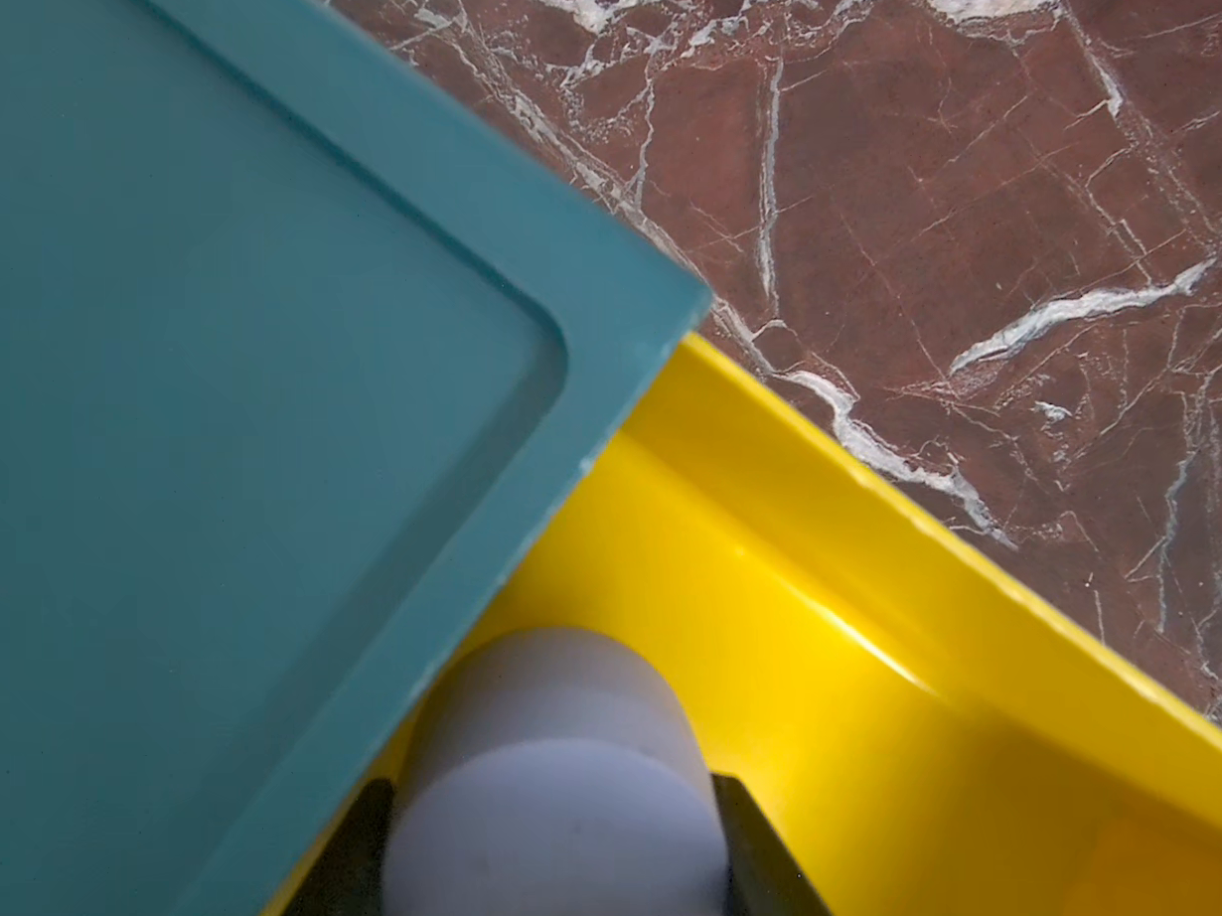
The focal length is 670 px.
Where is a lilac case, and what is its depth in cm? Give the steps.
Position in the image: (550, 906)
Edges: (391, 825), (721, 825)
Span in pixels = 721 − 391 = 330 px
True span ≈ 3.7 cm
Distance = focal length × true span ÷ span in pixels = 670 × 3.7 ÷ 330 = 7.5 cm
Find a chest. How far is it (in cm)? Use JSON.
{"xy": [9, 347], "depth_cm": 7.3}
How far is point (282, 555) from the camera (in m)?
0.07
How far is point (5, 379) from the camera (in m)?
0.07
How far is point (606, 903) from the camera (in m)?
0.07
